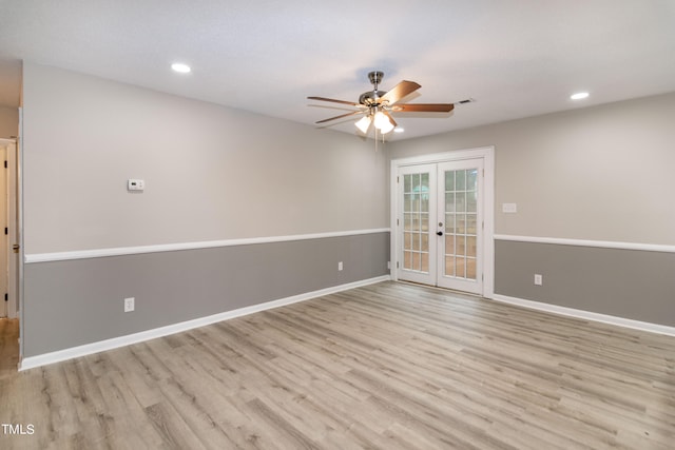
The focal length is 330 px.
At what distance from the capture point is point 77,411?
7.10 feet

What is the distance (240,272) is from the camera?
13.3 feet

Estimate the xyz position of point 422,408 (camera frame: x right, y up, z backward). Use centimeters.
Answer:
(56, -121, -220)

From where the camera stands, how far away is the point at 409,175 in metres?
5.67

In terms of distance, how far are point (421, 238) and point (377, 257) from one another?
82cm

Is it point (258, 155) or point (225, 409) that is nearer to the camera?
point (225, 409)

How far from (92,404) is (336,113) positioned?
361 cm

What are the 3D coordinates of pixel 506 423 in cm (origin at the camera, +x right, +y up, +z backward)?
(103, -121, -204)

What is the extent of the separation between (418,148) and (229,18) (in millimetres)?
3919

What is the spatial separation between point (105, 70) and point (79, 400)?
103 inches

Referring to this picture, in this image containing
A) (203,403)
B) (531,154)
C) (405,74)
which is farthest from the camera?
(531,154)

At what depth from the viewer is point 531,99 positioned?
361cm

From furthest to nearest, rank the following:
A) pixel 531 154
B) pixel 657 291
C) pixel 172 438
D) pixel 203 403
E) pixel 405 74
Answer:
pixel 531 154 > pixel 657 291 > pixel 405 74 > pixel 203 403 > pixel 172 438

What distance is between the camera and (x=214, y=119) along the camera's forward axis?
3775mm

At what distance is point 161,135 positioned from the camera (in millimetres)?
3393

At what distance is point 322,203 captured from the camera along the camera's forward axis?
495cm

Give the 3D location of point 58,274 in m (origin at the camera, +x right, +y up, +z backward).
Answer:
(-2.39, -0.42, -2.86)

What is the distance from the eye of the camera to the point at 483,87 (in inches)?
128

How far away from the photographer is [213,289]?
12.5 feet

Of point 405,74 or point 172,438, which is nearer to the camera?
point 172,438

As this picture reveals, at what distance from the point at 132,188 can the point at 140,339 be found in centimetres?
148

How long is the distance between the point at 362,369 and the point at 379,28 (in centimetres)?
252

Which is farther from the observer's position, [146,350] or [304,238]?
[304,238]
